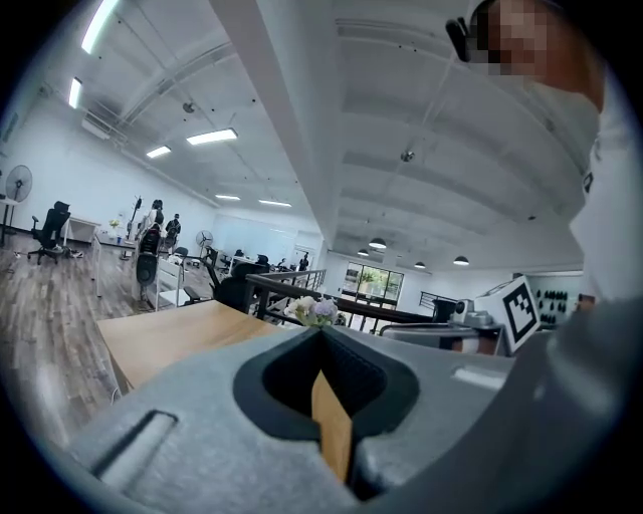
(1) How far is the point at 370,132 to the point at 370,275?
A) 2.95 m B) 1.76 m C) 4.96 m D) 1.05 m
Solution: C
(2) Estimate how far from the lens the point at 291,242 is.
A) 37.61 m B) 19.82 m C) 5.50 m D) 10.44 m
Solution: C
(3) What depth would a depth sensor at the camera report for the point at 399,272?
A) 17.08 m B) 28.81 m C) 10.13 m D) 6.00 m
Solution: D
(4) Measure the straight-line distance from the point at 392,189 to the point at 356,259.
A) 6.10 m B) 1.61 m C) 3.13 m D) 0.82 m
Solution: C
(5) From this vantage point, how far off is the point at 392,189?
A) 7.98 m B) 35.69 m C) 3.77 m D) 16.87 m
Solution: C
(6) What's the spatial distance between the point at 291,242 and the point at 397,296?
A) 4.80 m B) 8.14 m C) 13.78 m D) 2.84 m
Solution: A
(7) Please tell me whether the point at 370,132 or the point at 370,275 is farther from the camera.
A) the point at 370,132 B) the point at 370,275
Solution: B
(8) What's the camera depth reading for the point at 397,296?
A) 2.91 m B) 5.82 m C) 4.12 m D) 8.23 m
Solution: B
